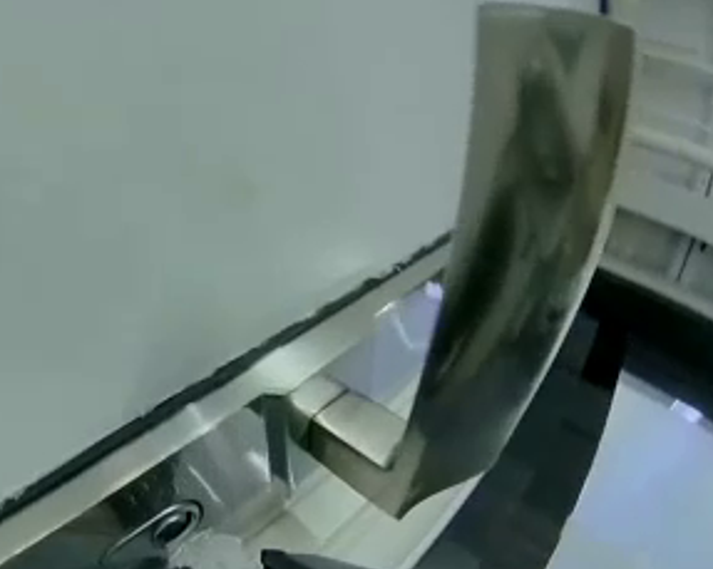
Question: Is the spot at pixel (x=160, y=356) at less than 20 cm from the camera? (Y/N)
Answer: Y

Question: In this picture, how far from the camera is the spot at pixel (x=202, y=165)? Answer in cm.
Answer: 8.5

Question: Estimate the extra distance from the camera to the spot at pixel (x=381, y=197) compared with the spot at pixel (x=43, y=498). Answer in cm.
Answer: 9.2

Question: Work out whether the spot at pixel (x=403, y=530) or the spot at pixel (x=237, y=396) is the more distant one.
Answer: spot at pixel (x=403, y=530)

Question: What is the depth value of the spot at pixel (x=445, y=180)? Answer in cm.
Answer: 19.8

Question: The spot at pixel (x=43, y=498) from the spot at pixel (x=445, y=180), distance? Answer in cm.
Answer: 21.0

